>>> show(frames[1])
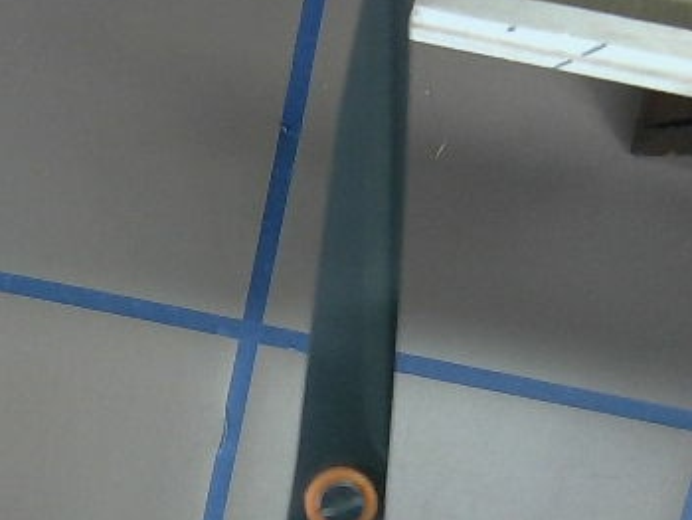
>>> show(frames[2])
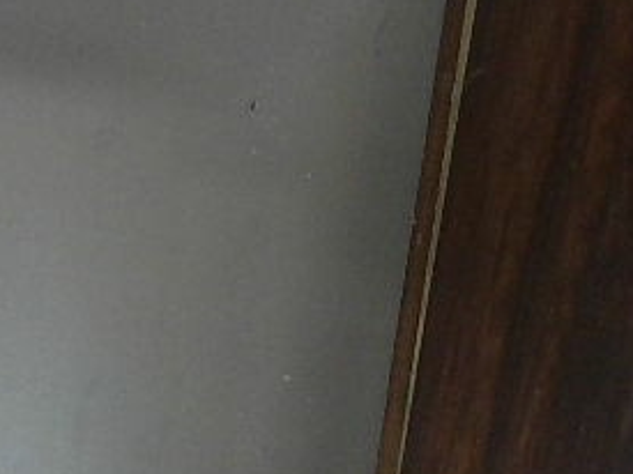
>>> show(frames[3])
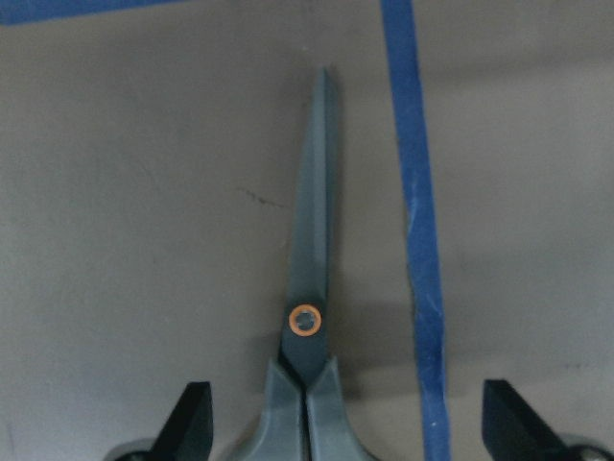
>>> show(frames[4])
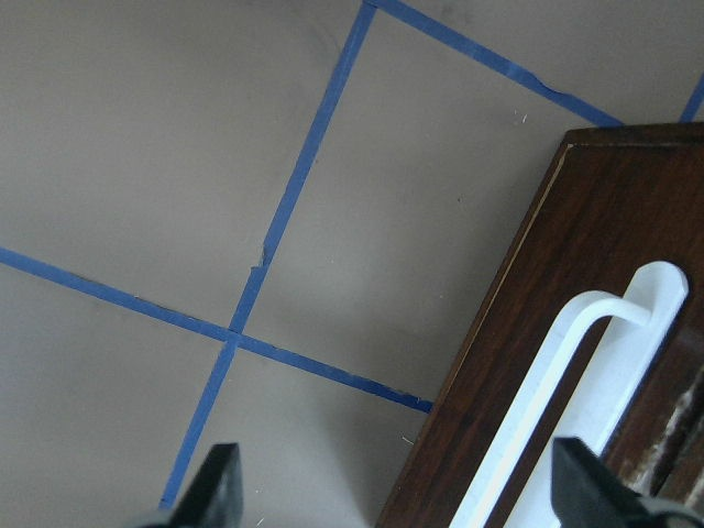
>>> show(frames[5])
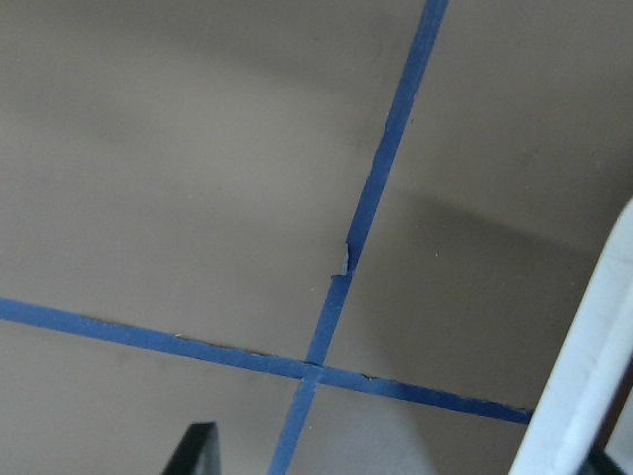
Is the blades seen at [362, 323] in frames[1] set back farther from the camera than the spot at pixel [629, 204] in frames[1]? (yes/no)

no

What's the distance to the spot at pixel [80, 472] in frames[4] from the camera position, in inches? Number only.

14.5

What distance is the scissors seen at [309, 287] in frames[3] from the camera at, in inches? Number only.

5.9

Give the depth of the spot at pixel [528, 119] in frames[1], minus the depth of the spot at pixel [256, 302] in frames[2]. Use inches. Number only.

6.7

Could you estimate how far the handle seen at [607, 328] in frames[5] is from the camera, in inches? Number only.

6.1

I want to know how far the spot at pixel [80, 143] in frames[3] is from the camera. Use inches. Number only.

5.7

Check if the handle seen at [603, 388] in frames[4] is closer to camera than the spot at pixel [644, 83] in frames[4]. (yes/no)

yes

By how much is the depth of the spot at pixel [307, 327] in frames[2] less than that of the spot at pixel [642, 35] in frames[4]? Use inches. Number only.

2.5

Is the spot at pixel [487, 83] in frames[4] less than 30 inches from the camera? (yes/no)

yes

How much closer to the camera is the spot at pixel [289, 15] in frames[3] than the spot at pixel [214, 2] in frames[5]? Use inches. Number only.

3.2

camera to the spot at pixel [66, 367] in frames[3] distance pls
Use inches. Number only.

6.2

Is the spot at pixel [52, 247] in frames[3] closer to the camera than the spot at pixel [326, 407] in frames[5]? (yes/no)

yes

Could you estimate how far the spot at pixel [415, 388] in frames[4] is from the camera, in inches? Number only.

15.3

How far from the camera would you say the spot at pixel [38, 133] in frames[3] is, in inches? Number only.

5.7

